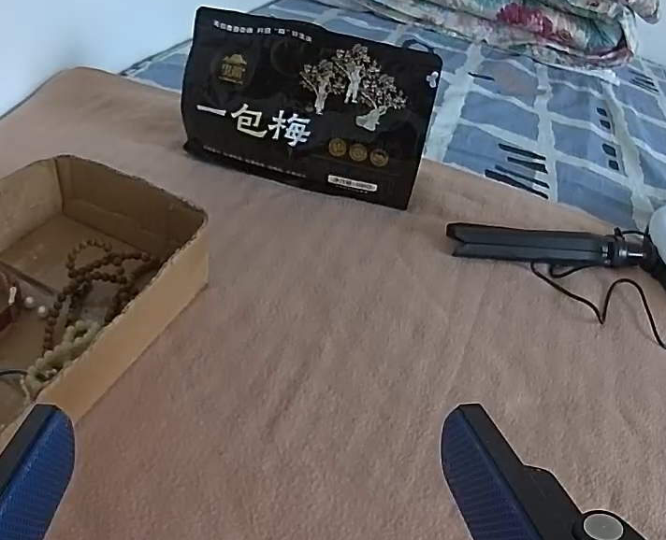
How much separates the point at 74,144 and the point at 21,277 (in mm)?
219

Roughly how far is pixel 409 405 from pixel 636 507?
0.586 ft

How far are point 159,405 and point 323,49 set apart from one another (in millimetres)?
332

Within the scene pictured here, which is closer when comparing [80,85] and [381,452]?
[381,452]

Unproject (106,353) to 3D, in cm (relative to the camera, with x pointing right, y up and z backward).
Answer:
(-13.1, -4.9, -31.4)

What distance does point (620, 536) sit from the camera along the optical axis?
0.248 feet

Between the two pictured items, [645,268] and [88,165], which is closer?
[88,165]

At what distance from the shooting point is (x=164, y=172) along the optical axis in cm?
53.8

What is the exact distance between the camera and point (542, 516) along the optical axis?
8.2cm

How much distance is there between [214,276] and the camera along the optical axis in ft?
1.444

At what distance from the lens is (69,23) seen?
63.2 centimetres

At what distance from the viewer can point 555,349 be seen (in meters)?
0.434

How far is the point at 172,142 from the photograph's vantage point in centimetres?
58.2

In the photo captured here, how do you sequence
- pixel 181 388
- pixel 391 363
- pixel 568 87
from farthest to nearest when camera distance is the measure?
1. pixel 568 87
2. pixel 391 363
3. pixel 181 388

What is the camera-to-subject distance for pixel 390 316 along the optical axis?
43.7cm

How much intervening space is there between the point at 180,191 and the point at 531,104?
615mm

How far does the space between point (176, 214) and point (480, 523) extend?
0.352 m

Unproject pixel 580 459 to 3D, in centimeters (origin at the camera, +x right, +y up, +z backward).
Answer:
(17.3, -12.8, -35.5)

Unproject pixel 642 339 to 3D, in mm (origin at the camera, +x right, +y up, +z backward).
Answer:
(277, -62, -458)

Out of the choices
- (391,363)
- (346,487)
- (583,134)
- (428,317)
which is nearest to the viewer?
(346,487)

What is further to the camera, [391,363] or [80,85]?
[80,85]

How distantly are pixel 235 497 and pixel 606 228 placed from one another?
48.5cm

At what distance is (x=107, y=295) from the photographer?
39.6cm
